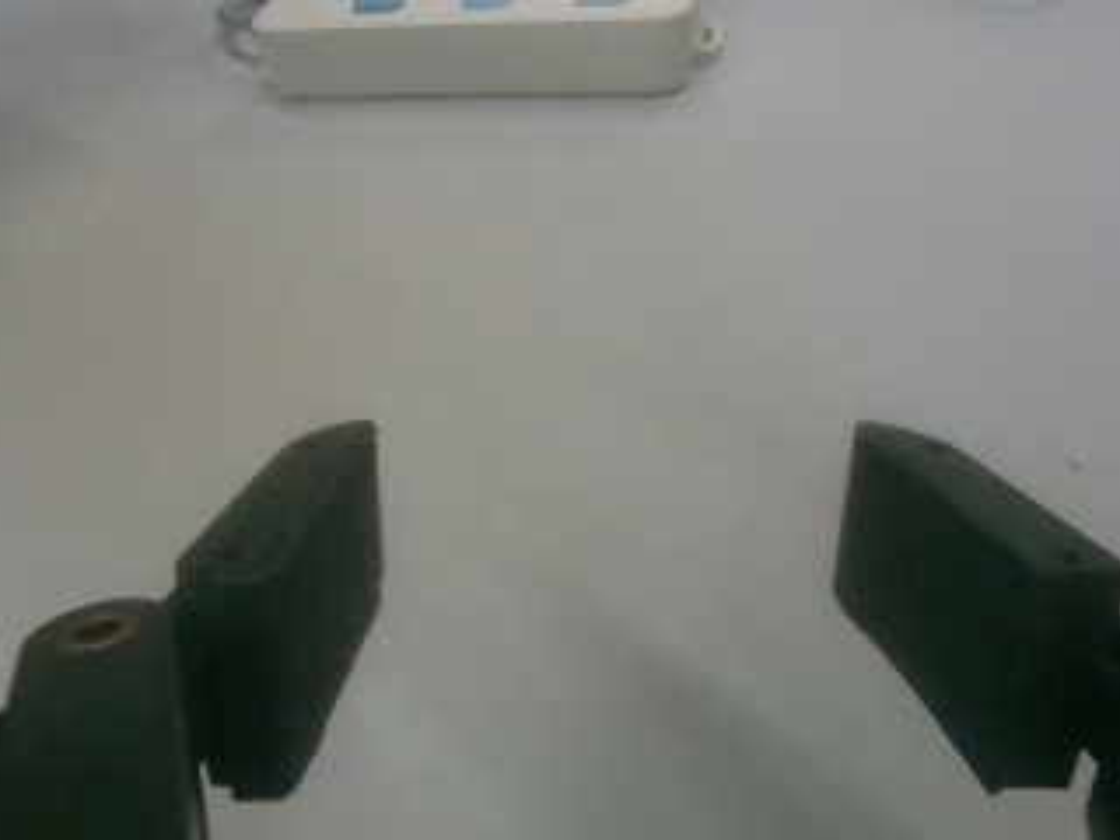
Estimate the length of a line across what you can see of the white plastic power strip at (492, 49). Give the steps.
True size ≈ 17.1 cm
Edges: (260, 49), (715, 49)
Size in pixels = 715 - 260 = 455 px
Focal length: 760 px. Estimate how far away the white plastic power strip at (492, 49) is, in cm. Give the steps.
Depth = focal length × true size / size in pixels = 760 × 17.1 / 455 = 28.6 cm
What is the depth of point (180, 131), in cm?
29.0
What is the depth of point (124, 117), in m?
0.302
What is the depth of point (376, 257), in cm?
23.3
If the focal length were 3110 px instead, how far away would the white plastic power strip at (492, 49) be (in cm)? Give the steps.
Depth = focal length × true size / size in pixels = 3110 × 17.1 / 455 = 116.9 cm
